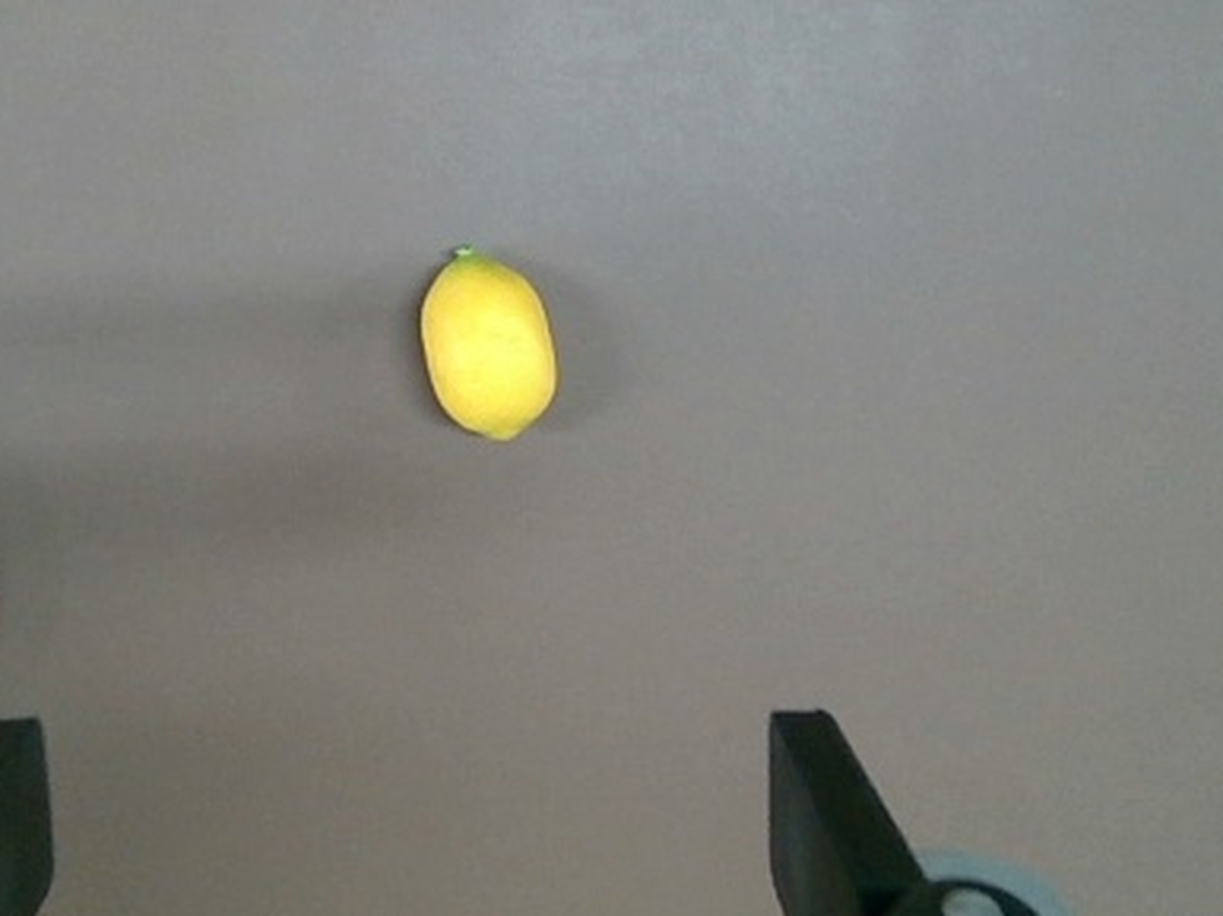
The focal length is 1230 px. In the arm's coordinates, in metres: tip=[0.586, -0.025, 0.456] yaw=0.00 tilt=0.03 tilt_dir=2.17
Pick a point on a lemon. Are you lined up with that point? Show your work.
Lemon: pixel (489, 343)
Spot straight below the gripper: (477, 336)
Gap right in the picture ≈ 0.005 m
Gap up in the picture ≈ -0.003 m
Picture right, in the arm's axes = (cos(yaw), sin(yaw)) = (cos(0.00), sin(0.00)) = (1.000, 0.000)
Picture up, in the arm's axes = (-sin(yaw), cos(yaw)) = (0.000, 1.000)
Move = gap right · picture right + gap up · picture up = 0.005 · (1.000, 0.000) + (-0.003) · (0.000, 1.000) = (0.005, -0.003) m
New position = tip + move = (0.586, -0.025) + (0.005, -0.003) = (0.591, -0.028) m
Length of the move = √(0.005² + (-0.003)²) = 0.006 m
Lined up (within 0.02 m)? 0.006 < 0.02, so yes
